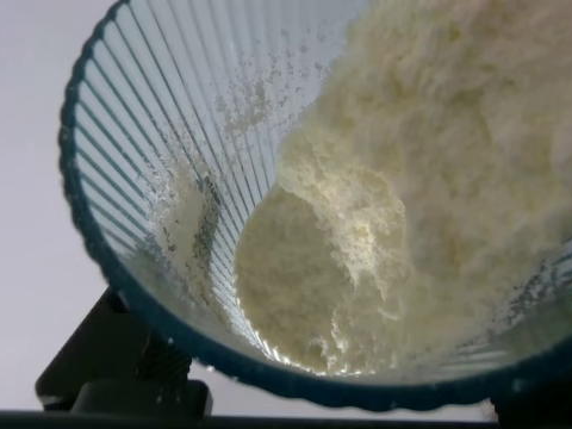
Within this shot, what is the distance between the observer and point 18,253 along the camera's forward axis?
0.388 metres

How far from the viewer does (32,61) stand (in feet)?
1.186

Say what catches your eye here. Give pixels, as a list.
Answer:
- bowl (445,215)
- cup (159,155)
- white powder (458,179)

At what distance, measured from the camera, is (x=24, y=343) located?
39.9cm

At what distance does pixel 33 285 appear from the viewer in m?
0.390

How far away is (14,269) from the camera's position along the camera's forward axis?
0.391m

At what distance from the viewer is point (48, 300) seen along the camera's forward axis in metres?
0.390

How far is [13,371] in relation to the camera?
1.329ft

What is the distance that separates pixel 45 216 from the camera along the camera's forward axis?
378mm
